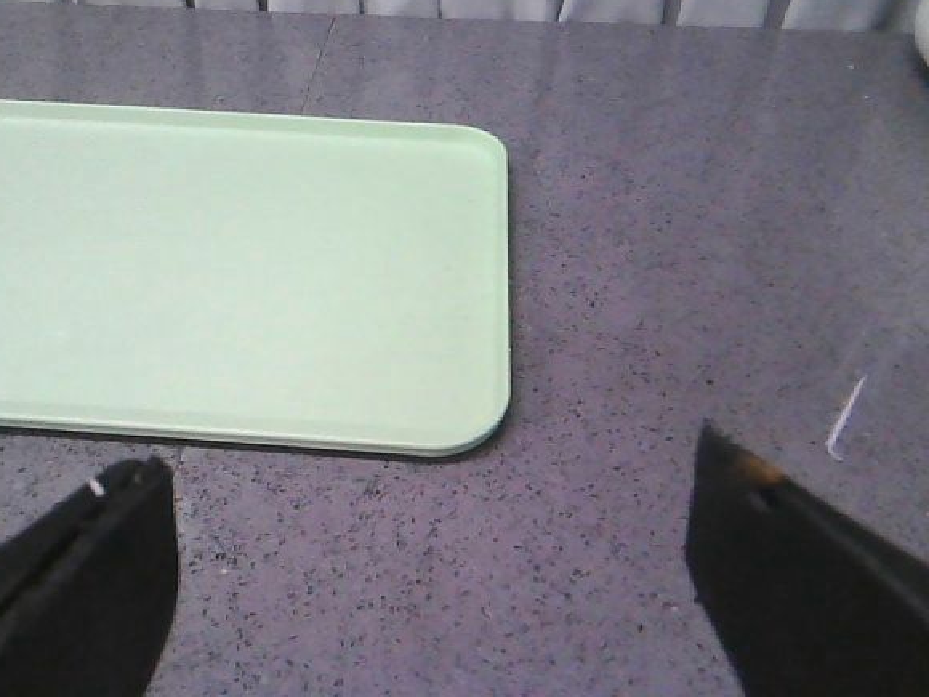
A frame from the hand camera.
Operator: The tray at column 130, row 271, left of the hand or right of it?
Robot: Left.
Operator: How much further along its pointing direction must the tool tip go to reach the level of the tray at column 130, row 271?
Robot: Roughly 298 mm.
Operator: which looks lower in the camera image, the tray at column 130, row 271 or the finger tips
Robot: The finger tips.
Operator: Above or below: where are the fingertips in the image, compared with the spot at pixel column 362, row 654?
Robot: Above.
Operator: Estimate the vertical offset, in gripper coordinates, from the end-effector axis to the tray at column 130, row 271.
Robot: Down by 65 mm.
